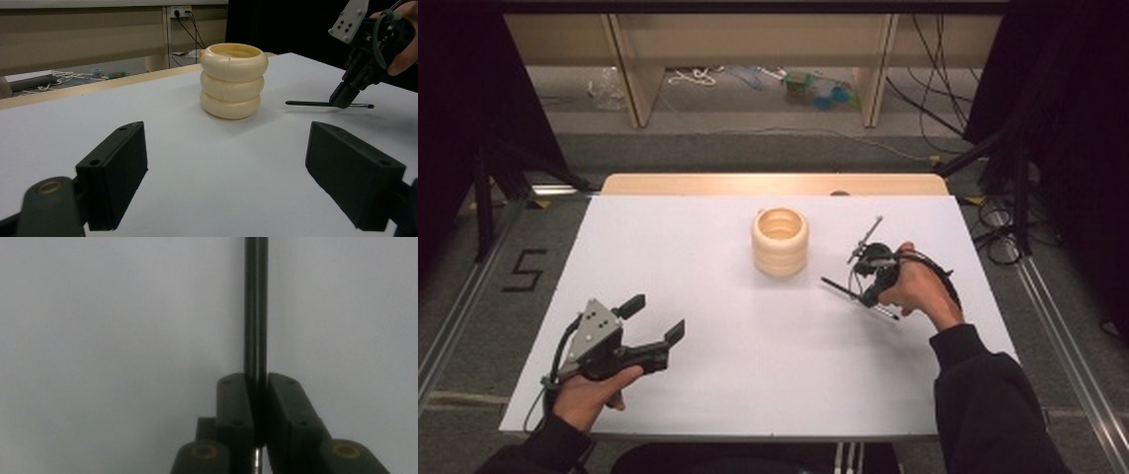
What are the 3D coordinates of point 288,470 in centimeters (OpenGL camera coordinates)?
(1.9, -2.7, -7.4)

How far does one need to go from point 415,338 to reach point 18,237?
0.158 metres

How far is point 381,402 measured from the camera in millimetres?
122

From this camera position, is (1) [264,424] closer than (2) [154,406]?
Yes

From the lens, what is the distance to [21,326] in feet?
0.420

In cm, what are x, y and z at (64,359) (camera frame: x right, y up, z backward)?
(-5.6, -0.2, -12.7)

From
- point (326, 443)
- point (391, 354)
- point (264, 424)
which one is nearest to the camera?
point (326, 443)

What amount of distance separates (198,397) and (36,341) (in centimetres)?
6.6

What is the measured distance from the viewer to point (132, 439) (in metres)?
0.126

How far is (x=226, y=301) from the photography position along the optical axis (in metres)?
0.125

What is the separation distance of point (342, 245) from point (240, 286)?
42mm

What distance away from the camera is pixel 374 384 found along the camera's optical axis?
0.402 feet

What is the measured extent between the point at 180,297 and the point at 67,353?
4.9 centimetres

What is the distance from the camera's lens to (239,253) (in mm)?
125

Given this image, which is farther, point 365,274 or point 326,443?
point 365,274

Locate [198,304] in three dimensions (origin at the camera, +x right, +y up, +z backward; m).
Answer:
(-0.004, 0.019, -0.126)

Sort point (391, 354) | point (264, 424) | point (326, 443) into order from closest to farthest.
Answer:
point (326, 443)
point (264, 424)
point (391, 354)

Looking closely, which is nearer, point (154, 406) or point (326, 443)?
point (326, 443)

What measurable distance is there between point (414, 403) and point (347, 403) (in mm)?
27

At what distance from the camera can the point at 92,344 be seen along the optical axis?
0.417ft

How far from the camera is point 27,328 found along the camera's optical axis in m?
0.128

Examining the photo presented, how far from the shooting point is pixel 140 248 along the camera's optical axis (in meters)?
0.127

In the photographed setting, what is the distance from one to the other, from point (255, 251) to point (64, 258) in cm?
7.4
